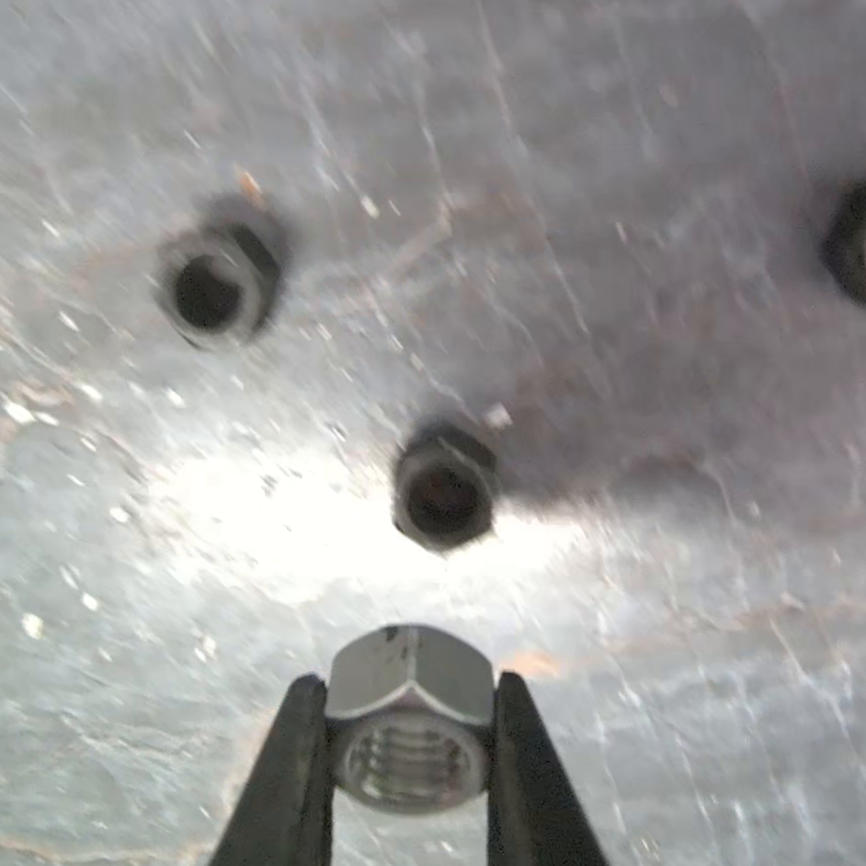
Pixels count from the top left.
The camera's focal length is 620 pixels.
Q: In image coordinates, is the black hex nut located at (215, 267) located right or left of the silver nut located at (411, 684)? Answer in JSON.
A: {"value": "left"}
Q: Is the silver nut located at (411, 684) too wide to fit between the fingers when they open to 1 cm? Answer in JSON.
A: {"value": true}
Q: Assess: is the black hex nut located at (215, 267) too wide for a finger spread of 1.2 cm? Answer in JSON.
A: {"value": true}
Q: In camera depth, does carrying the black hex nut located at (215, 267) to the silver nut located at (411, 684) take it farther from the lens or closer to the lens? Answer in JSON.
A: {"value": "closer"}
